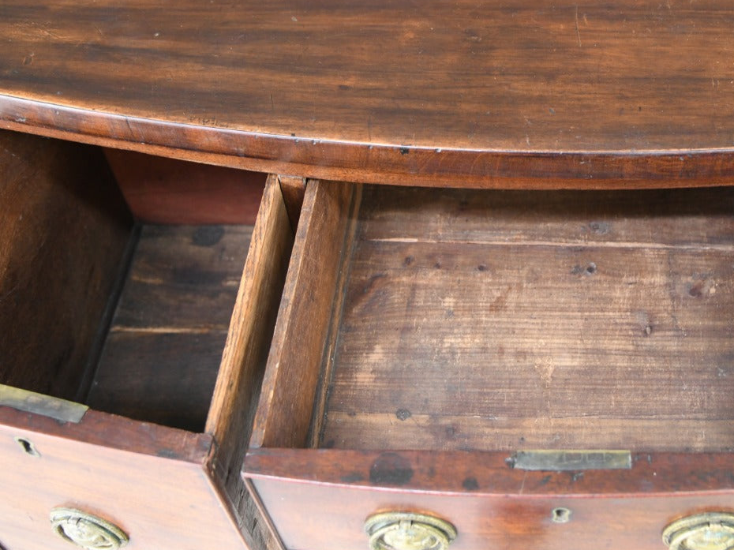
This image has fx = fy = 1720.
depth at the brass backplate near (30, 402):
1.16 m
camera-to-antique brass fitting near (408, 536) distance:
1.21 m
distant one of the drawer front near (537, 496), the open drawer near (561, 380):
the open drawer
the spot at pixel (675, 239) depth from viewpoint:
1.45 m
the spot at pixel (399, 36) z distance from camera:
1.27 m
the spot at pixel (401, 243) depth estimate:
1.44 m
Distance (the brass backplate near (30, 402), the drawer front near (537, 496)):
0.35 m
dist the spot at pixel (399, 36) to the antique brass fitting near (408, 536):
0.36 m
